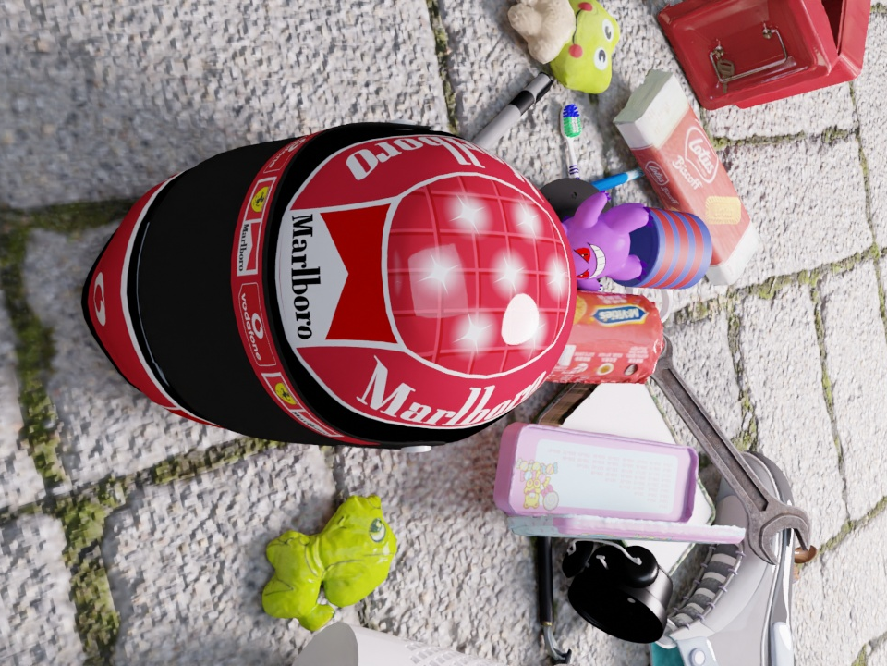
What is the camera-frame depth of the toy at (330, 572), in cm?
59.2
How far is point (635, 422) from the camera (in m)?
0.756
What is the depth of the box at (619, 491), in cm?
68.7
